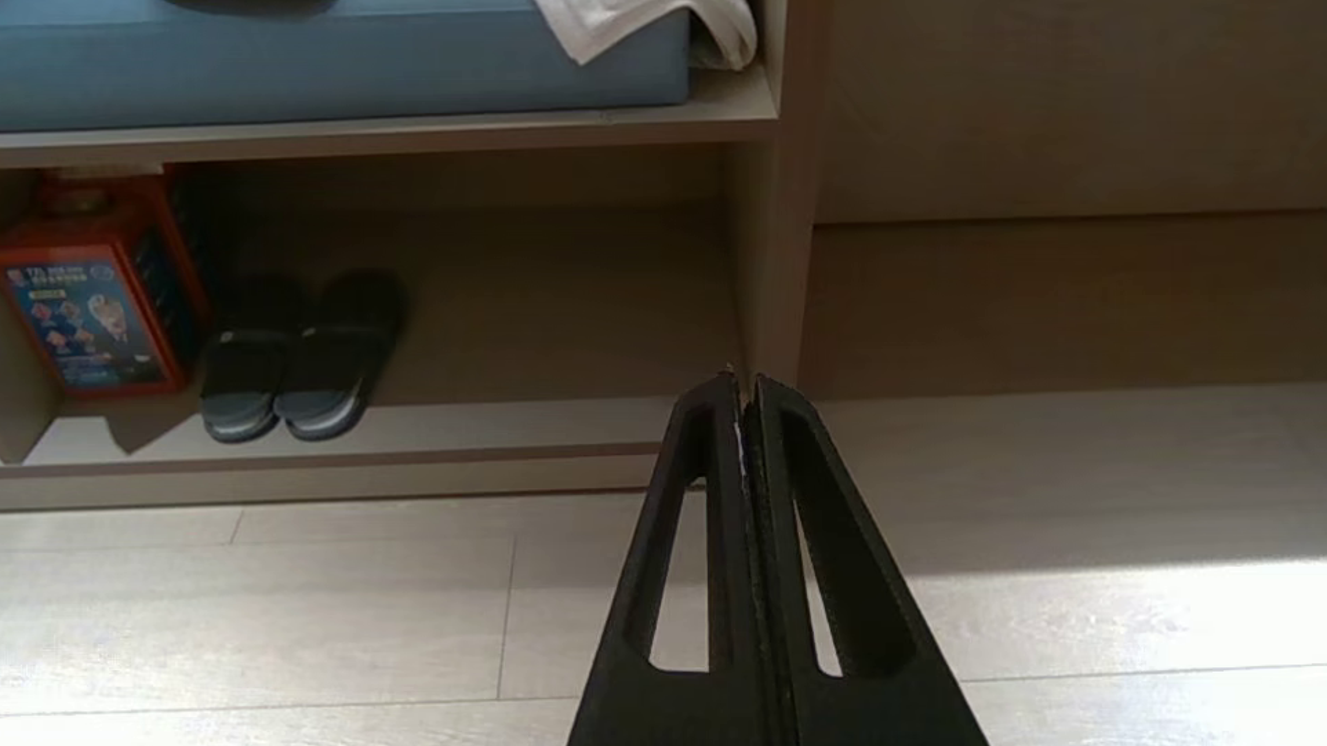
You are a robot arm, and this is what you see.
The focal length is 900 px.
Q1. How wide should I open the fingers to get around the slipper @ (x=345, y=345) in inches? Answer in a sentence.
A1. The slipper @ (x=345, y=345) has a width of 4.1 inches.

